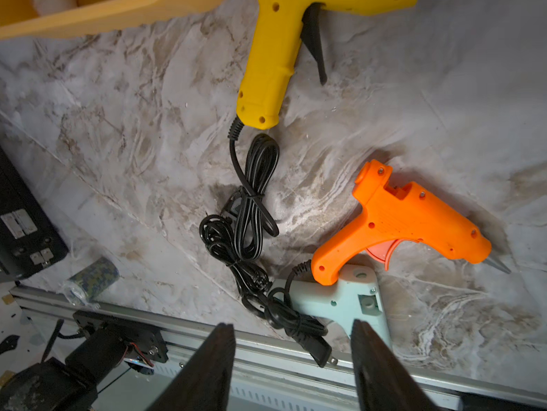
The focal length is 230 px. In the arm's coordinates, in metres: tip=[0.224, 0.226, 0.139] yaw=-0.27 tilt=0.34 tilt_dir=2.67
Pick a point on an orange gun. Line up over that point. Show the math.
Orange gun: at (403, 213)
Going straight down, the gripper lands at: (342, 207)
Offset right in the image ≈ 0.047 m
Offset up in the image ≈ 0.012 m (as if seen from straight overhead; perspective puts the point's pixel below the landing spot)
Image right, in the arm's axes = (cos(yaw), sin(yaw)) = (cos(-0.27), sin(-0.27)) = (0.964, -0.267)
Image up, in the arm's axes = (-sin(yaw), cos(yaw)) = (0.267, 0.964)
Move = offset right * image right + offset up * image up = 0.047 * (0.964, -0.267) + 0.012 * (0.267, 0.964) = (0.049, -0.001) m
Target = tip + move = (0.224, 0.226) + (0.049, -0.001) = (0.273, 0.225) m
Length of the move = sqrt(0.049^2 + (-0.001)^2) = 0.049 m
Lined up already (within 0.02 m)? 0.049 >= 0.02, so no
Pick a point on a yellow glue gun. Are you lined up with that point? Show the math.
Yellow glue gun: at (288, 24)
Going straight down, the gripper lands at: (342, 207)
Offset right in the image ≈ -0.039 m
Offset up in the image ≈ 0.122 m
Image right, in the arm's axes = (cos(yaw), sin(yaw)) = (cos(-0.27), sin(-0.27)) = (0.964, -0.267)
Image up, in the arm's axes = (-sin(yaw), cos(yaw)) = (0.267, 0.964)
Move = offset right * image right + offset up * image up = -0.039 * (0.964, -0.267) + 0.122 * (0.267, 0.964) = (-0.005, 0.128) m
Target = tip + move = (0.224, 0.226) + (-0.005, 0.128) = (0.219, 0.354) m
Length of the move = sqrt((-0.005)^2 + 0.128^2) = 0.128 m
Lined up (within 0.02 m)? 0.128 >= 0.02, so no
